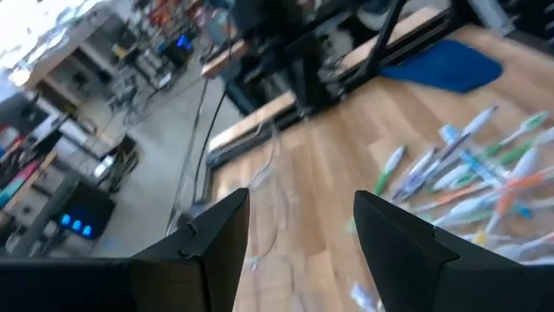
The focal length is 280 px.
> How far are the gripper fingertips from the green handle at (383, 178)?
41.3 cm
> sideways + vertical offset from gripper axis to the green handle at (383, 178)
17.1 cm right, then 14.2 cm down
